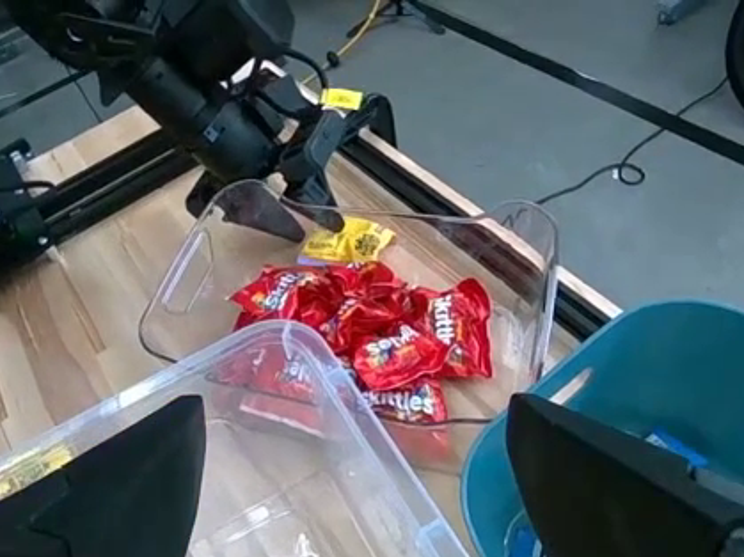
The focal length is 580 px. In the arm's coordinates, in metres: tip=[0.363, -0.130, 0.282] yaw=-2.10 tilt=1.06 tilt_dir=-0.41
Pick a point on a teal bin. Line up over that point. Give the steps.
Teal bin: pixel (654, 400)
Spot straight below the gripper: below the image
Gap right in the image ≈ 0.152 m
Gap up in the image ≈ 0.130 m
Image right, in the arm's axes = (cos(yaw), sin(yaw)) = (cos(-2.10), sin(-2.10)) = (-0.505, -0.863)
Image up, in the arm's axes = (-sin(yaw), cos(yaw)) = (0.863, -0.505)
Move = gap right * image right + gap up * image up = 0.152 * (-0.505, -0.863) + 0.130 * (0.863, -0.505) = (0.035, -0.197) m
Target = tip + move = (0.363, -0.130) + (0.035, -0.197) = (0.398, -0.327) m
Length of the move = sqrt(0.035^2 + (-0.197)^2) = 0.200 m
Lined up to begin with (within 0.02 m)? 0.200 >= 0.02, so no
